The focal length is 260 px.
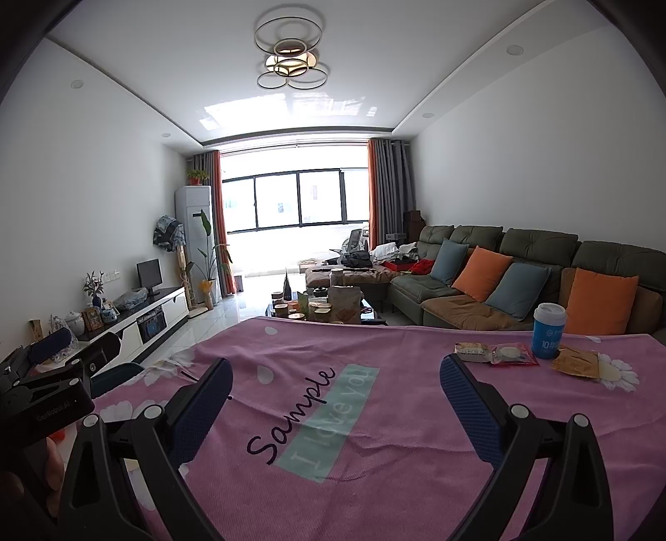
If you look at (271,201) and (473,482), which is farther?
(271,201)

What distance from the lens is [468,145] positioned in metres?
2.093

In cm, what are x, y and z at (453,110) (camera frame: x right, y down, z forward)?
(133.9, -202.9, 216.4)

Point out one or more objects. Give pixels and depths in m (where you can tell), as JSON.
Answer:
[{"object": "brown packet", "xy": [577, 362]}, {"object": "pink flowered blanket", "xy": [375, 479], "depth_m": 0.161}, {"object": "blue cup", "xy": [548, 331], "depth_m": 0.271}]

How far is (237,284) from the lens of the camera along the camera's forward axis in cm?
396.1

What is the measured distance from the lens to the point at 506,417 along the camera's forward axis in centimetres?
6.0

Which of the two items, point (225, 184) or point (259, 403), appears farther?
point (225, 184)

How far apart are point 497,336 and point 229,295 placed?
3861 mm

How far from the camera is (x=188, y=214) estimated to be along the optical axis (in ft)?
9.589

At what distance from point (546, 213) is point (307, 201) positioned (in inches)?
170.95

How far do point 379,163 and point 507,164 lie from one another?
2.203m

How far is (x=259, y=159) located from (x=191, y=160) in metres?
1.330

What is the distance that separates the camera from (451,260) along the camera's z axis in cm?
203.4

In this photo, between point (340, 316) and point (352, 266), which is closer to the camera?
point (340, 316)

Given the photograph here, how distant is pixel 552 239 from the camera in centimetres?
114.1

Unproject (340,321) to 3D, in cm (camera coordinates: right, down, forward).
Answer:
(2.2, 15.2, 118.4)

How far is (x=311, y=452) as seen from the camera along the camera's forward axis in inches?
7.69

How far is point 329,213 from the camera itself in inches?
197.01
